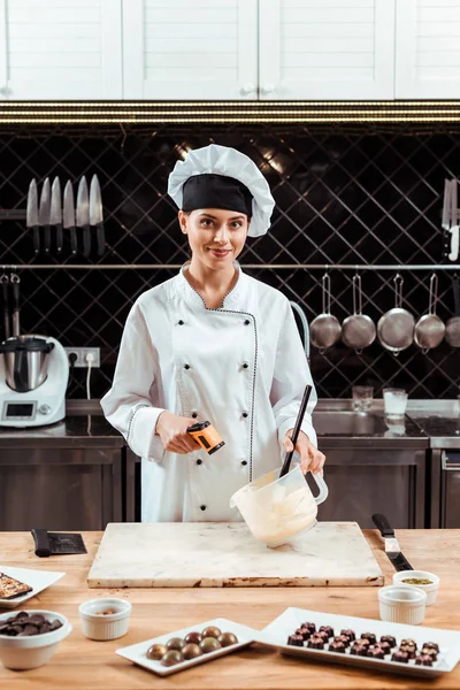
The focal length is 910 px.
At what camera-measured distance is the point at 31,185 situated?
11.5ft

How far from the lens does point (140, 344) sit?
7.34 ft

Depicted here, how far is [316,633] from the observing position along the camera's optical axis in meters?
1.38

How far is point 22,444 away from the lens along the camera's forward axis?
3.11 m

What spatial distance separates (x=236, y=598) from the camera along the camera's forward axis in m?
1.61

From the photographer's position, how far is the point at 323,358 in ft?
12.0

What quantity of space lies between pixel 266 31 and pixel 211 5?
0.70 feet

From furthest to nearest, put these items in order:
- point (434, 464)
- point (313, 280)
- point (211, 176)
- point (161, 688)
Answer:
point (313, 280)
point (434, 464)
point (211, 176)
point (161, 688)

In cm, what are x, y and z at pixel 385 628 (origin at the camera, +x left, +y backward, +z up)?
(-24, -142, -44)

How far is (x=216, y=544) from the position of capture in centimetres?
188

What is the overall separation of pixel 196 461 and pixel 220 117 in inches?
65.0

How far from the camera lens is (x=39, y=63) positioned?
10.5ft

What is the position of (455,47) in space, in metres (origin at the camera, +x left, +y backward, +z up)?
(-0.80, -3.21, 1.05)

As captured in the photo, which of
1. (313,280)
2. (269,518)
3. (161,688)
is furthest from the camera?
(313,280)

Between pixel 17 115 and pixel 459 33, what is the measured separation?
1.65 metres

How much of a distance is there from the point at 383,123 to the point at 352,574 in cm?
232

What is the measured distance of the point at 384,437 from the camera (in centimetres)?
309

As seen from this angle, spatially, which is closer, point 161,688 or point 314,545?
point 161,688

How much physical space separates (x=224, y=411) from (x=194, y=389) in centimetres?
9

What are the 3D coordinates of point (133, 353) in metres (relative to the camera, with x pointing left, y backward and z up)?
(0.23, -2.22, -0.02)

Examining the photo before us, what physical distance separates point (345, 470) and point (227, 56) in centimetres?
150

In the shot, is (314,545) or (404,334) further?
(404,334)

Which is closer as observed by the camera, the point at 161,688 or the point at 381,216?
the point at 161,688
